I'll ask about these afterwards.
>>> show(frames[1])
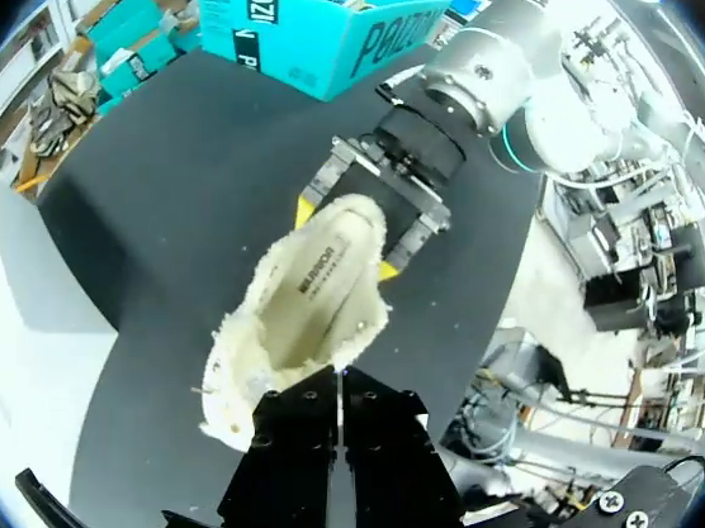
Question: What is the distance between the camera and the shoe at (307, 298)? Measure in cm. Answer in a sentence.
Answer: The shoe at (307, 298) has a depth from the camera of 24.7cm.

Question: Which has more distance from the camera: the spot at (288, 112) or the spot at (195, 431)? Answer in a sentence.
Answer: For the spot at (195, 431) versus the spot at (288, 112), the deeper object is the spot at (288, 112).

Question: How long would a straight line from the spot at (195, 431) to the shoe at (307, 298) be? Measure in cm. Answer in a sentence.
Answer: Measured point to point, the spot at (195, 431) and the shoe at (307, 298) are 18.6cm apart.

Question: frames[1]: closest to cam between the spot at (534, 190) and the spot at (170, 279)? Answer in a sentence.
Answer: From the camera's viewpoint, the closer of the spot at (534, 190) and the spot at (170, 279) is the spot at (170, 279).

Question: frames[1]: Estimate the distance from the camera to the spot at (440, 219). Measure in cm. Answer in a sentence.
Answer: The camera's distance to the spot at (440, 219) comes out to 23.9cm.

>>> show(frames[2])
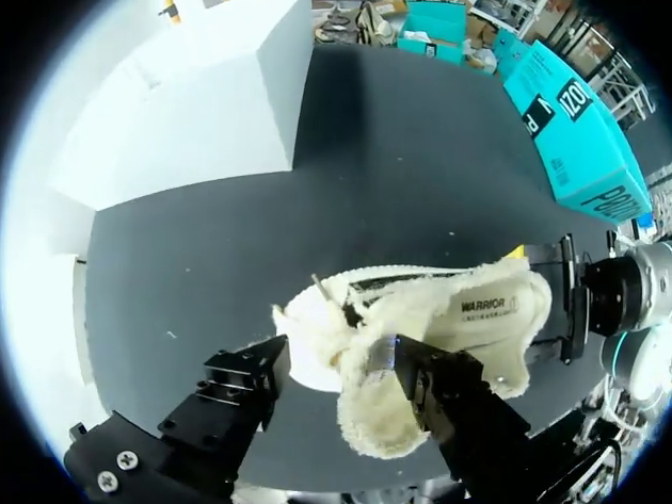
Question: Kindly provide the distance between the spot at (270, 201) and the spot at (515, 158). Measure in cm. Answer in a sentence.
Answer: Taking depth into account, the spot at (270, 201) and the spot at (515, 158) are 35.0cm apart.

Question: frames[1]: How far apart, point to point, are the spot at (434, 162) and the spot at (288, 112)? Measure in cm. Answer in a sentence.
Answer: The segment joining the spot at (434, 162) and the spot at (288, 112) has a length of 23.0cm.

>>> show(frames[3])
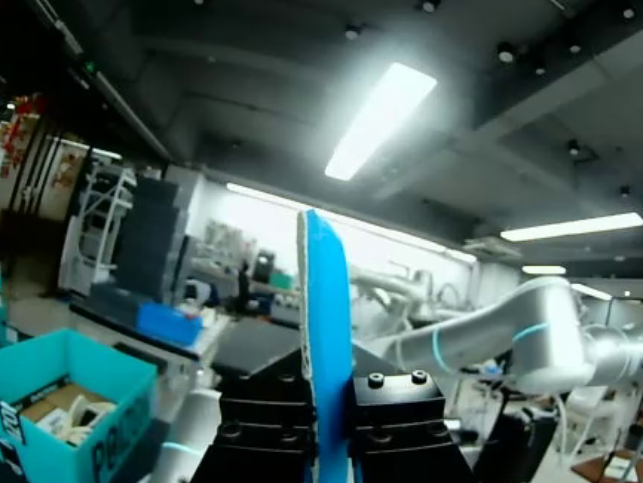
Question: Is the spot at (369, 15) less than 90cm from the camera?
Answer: No.

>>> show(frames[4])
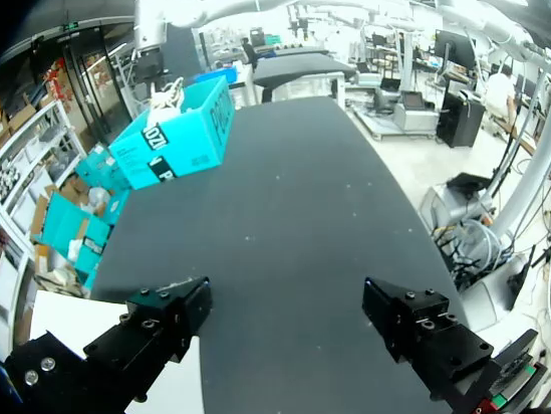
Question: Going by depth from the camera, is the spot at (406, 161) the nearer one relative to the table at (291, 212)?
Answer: No.

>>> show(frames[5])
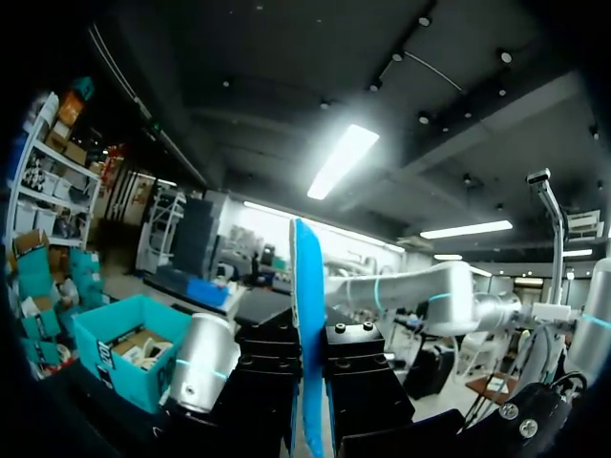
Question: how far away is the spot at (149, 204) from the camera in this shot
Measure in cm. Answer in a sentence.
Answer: The camera's distance to the spot at (149, 204) comes out to 318.7cm.

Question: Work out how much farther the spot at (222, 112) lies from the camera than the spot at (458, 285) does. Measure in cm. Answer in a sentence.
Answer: The range offset of the spot at (222, 112) beyond the spot at (458, 285) is 207.4cm.

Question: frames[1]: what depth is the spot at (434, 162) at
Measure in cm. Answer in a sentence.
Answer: The camera's distance to the spot at (434, 162) comes out to 19.9cm.

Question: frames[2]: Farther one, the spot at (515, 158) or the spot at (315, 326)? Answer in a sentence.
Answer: Between the spot at (515, 158) and the spot at (315, 326), the greater distance from the camera belongs to the spot at (515, 158).

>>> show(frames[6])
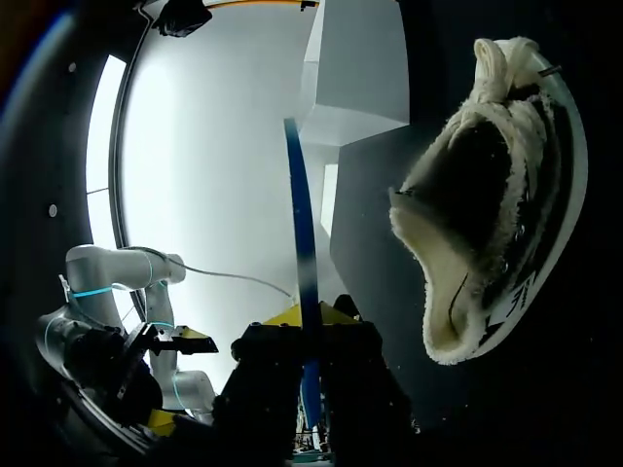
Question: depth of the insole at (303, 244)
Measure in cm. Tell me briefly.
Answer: The insole at (303, 244) sits 9.4cm from the camera.

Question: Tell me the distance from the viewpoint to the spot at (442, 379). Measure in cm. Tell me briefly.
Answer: Measured from the camera, the spot at (442, 379) is 15.1cm away.

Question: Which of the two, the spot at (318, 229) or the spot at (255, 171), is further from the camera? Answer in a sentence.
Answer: Given the spot at (318, 229) and the spot at (255, 171), the farther one from the lens is the spot at (318, 229).

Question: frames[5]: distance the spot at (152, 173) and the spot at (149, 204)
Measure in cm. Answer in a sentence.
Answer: distance from the spot at (152, 173) to the spot at (149, 204) is roughly 75.0cm

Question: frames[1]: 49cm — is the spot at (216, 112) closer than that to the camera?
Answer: Yes.

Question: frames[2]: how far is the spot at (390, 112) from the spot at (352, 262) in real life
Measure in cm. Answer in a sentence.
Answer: The estimated distance from the spot at (390, 112) to the spot at (352, 262) is 19.9cm.

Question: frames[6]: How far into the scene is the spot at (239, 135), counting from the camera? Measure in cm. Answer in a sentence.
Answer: The spot at (239, 135) has a depth from the camera of 129.1cm.

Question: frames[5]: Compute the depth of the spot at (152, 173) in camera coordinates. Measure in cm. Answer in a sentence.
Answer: The camera's distance to the spot at (152, 173) comes out to 328.2cm.

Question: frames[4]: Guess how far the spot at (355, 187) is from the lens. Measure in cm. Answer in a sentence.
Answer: From where the picture was taken, the spot at (355, 187) is about 38.6cm away.

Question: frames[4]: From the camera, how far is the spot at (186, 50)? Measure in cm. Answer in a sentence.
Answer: The distance from the camera to the spot at (186, 50) is 119.9cm.

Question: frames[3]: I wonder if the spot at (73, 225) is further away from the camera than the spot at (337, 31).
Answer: Yes.

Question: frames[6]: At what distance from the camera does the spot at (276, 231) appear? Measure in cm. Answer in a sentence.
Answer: The distance from the camera to the spot at (276, 231) is 156.5cm.

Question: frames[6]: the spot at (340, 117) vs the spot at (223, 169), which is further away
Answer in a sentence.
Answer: Measured from the camera, the farther of the spot at (340, 117) and the spot at (223, 169) is the spot at (223, 169).

